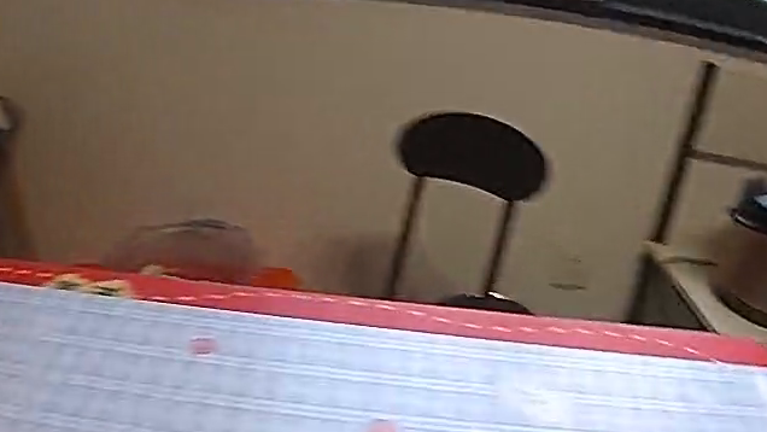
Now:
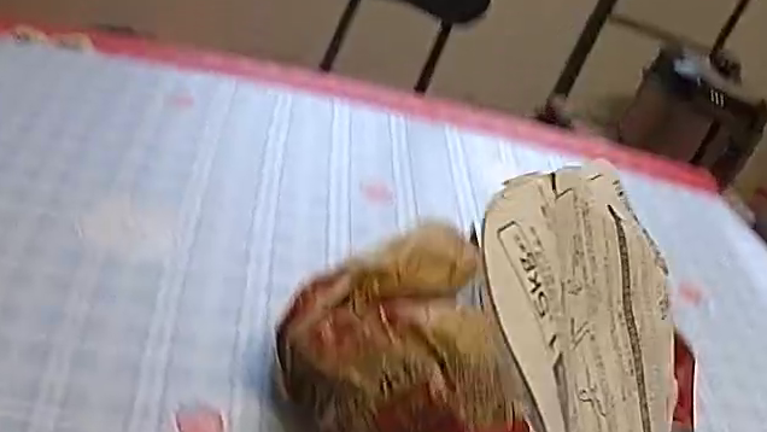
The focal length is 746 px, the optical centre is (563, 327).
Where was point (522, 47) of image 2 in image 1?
[606, 199]
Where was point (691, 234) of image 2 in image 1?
[730, 422]
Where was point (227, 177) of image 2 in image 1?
[240, 430]
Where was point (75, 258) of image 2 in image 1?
out of view
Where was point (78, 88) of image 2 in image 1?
[114, 341]
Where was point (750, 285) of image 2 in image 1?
out of view
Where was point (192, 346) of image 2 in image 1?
out of view
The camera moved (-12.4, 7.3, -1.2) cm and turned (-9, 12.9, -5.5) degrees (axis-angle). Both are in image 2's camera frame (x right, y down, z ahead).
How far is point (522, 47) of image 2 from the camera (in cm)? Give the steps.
In image 1: (606, 199)
Lens distortion: too large to triangulate
Depth by eye ~ 152.8 cm
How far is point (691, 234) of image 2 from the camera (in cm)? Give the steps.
In image 1: (730, 422)
Lens distortion: small
Without the rotation = (730, 422) rotated by (9, -12.9, 5.5) degrees = (555, 310)
Disparity in x = 555 - 691 = -136 px
Pixels from centre = 555 - 563 = -8 px
Depth = (focal length * move right - pixels from centre * move ahead) / disparity = (746 * (-12.4) - (-8) * (-1.2)) / (-136) = (-9250.4 - 9.6) / (-136) = -9260 / (-136) = 68.1 cm
